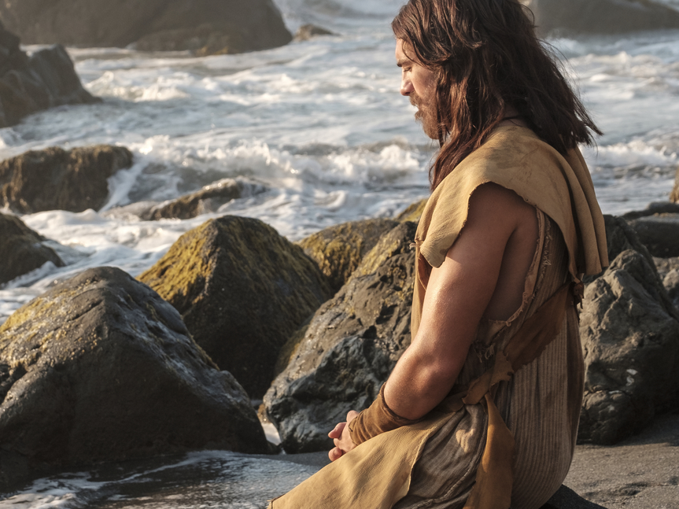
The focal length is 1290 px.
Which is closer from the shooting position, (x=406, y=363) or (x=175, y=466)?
(x=406, y=363)

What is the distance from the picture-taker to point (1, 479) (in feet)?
17.1

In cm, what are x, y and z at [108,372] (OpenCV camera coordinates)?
(-99, 51, 547)

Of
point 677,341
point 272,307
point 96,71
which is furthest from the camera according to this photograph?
point 96,71

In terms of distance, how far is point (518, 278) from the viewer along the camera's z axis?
295 centimetres

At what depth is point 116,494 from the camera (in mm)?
5160

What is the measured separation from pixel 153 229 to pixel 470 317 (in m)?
8.48

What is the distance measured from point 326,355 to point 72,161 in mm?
7524

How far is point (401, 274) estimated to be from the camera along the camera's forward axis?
229 inches

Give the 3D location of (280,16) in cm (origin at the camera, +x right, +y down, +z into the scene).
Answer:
(-131, -525, 2841)

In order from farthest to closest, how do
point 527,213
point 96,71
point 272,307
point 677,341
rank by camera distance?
1. point 96,71
2. point 272,307
3. point 677,341
4. point 527,213

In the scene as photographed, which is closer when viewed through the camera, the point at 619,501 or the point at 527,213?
the point at 527,213

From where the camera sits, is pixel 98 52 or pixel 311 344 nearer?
pixel 311 344

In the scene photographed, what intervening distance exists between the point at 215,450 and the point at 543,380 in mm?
2811

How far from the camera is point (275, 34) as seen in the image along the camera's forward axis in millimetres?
27623

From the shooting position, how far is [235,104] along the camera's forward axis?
1871cm

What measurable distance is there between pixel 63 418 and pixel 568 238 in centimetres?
306

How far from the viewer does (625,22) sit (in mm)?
26233

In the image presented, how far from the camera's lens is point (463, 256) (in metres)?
2.89

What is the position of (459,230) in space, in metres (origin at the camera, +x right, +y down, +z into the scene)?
(0.26, -0.05, 2.88)

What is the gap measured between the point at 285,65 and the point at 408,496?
2032 cm

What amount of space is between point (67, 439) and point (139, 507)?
0.66m

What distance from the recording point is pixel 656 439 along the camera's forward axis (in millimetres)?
5114
